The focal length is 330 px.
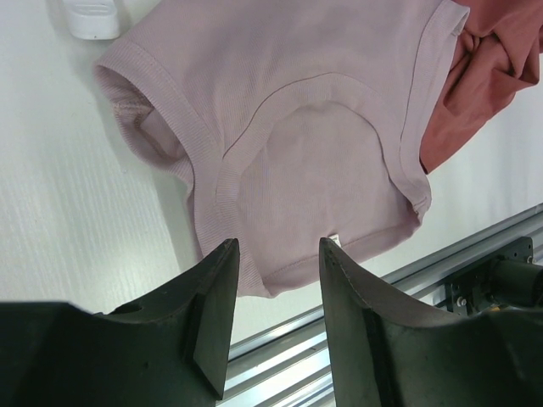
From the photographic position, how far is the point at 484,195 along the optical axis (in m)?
0.45

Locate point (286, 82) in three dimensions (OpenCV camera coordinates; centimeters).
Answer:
(0.8, -9.2, 25.2)

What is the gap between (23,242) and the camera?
21.5 cm

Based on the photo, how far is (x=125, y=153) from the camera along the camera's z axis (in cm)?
23.9

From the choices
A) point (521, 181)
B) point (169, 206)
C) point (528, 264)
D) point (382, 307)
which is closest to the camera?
point (382, 307)

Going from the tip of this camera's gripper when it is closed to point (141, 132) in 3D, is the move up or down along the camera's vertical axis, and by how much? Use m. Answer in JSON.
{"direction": "up", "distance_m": 0.070}

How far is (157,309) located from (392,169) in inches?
12.94

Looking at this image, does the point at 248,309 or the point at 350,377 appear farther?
the point at 248,309

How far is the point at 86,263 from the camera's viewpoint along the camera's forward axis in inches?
9.20

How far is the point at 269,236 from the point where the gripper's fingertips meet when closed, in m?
0.15

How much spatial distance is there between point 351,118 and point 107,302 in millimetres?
256

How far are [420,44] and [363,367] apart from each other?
1.031 ft

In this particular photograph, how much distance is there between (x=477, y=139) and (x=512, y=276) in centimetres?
18.5

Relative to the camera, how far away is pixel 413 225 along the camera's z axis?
36.1cm

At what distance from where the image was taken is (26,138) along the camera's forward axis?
0.21 metres

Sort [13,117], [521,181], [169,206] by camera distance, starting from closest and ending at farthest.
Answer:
[13,117] < [169,206] < [521,181]

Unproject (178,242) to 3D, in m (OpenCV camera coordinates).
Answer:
(-0.077, 0.030, 0.263)

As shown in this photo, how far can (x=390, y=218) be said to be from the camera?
0.37 m

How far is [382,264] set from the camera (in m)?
0.37

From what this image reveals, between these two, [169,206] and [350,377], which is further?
[169,206]

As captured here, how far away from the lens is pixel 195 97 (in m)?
0.22

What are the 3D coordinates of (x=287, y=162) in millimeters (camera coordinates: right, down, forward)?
(10, -38, 300)

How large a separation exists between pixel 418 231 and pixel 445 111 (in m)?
0.14

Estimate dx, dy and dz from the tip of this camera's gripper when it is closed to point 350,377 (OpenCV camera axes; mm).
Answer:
(18, 25, -65)

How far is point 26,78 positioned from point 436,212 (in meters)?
0.42

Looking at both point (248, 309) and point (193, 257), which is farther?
point (248, 309)

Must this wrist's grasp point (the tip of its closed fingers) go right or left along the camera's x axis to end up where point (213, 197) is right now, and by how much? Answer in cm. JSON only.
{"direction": "left", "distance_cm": 4.7}
